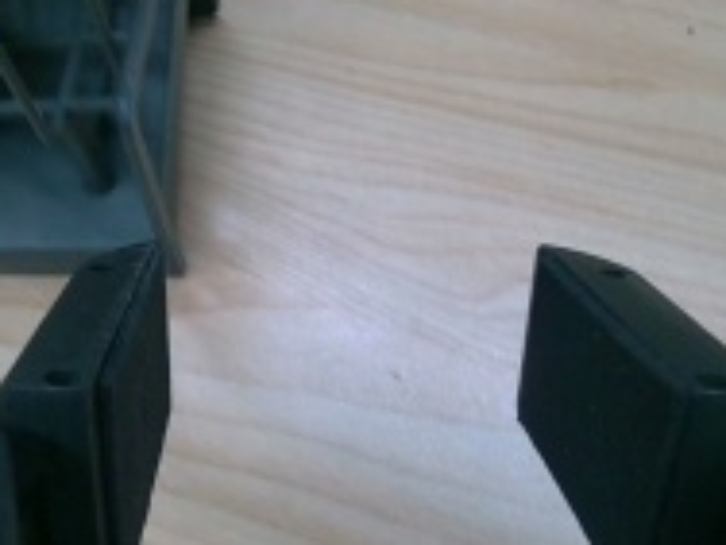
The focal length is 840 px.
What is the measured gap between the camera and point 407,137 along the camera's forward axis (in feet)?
0.760

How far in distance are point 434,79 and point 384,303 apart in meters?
0.072

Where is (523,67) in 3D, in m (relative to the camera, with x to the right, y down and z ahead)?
(0.044, -0.057, 0.242)

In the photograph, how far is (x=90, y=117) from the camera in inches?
8.21

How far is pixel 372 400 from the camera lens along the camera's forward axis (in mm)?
196

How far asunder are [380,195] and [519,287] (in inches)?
1.72

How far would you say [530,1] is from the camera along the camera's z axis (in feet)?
0.833

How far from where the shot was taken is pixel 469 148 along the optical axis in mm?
229

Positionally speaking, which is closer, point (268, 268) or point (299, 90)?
point (268, 268)

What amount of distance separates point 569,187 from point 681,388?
151 mm

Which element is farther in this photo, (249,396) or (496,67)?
(496,67)

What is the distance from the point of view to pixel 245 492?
0.613 feet

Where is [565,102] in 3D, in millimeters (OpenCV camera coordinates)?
(54, -46, 235)

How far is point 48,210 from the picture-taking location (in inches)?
8.21

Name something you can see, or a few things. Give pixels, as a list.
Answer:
- wires [1, 63]

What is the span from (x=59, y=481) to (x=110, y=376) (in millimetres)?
10

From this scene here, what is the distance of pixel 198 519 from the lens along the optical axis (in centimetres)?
18.4
